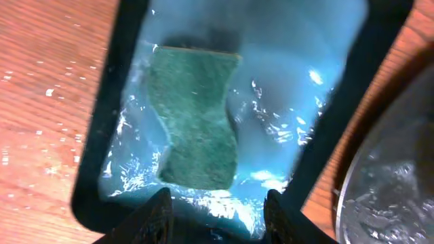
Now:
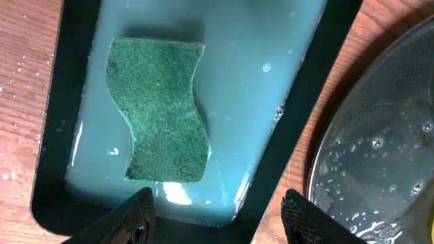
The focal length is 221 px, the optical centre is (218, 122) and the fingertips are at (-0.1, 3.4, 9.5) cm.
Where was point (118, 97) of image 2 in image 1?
[157, 103]
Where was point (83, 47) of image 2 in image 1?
[127, 54]
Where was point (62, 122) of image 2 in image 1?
[102, 124]
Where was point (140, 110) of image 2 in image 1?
[176, 116]
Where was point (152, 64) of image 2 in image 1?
[191, 73]
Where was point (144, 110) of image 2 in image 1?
[180, 116]
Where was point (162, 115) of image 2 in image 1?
[196, 123]
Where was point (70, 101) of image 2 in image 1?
[111, 104]
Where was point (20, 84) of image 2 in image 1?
[68, 87]
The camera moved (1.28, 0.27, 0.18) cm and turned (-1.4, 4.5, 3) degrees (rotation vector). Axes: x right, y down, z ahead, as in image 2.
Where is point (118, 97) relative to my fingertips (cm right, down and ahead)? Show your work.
Same point in image 1: (157, 103)
Lens distortion: small
Corrected for the turn = (157, 103) rotated by (1.4, -4.5, -3) degrees = (137, 101)
Shift in x = 137 - 118 = 19 px
Pixels from centre = 137 - 218 = -81 px
Depth = (focal length * move right - pixels from centre * move ahead) / shift = (221 * 1.28 - (-81) * 0.18) / 19 = (282.88 - (-14.58)) / 19 = 297.46 / 19 = 15.7 cm
Right of the camera = (x - centre x) * depth / focal length = (118 - 218) * 15.7 / 221 = -7.1 cm
Down from the camera = (y - centre y) * depth / focal length = (97 - 122) * 15.7 / 221 = -1.8 cm
From the fingertips = (right, down, depth) - fingertips = (-7.1, -1.8, 15.7) - (-0.1, 3.4, 9.5) = (-7.0, -5.2, 6.2) cm
Would the fingertips close on that exact spot? no
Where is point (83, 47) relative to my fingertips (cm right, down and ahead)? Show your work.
Same point in image 1: (127, 54)
Lens distortion: small
Corrected for the turn = (127, 54) rotated by (1.4, -4.5, -3) degrees = (101, 51)
Shift in x = 101 - 83 = 18 px
Pixels from centre = 101 - 218 = -117 px
Depth = (focal length * move right - pixels from centre * move ahead) / shift = (221 * 1.28 - (-117) * 0.18) / 18 = (282.88 - (-21.06)) / 18 = 303.94 / 18 = 16.9 cm
Right of the camera ~ -10.5 cm
Down from the camera ~ -5.8 cm
From the fingertips = (right, down, depth) - fingertips = (-10.5, -5.8, 16.9) - (-0.1, 3.4, 9.5) = (-10.4, -9.2, 7.4) cm
Would the fingertips close on that exact spot? no
